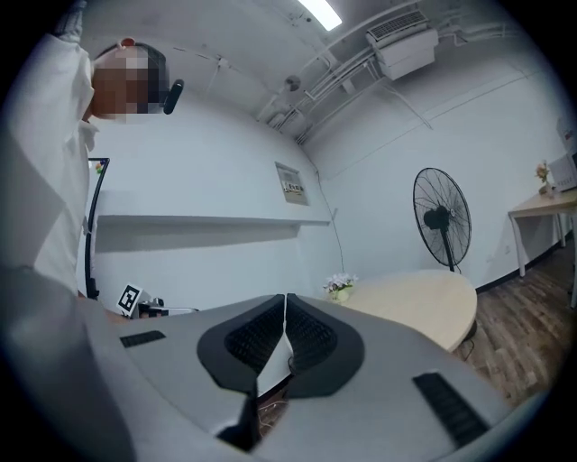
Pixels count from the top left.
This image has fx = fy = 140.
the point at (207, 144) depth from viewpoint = 0.968 meters
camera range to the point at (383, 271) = 1.556 meters
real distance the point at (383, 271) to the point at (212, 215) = 2.015 meters
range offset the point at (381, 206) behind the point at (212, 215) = 0.743 meters
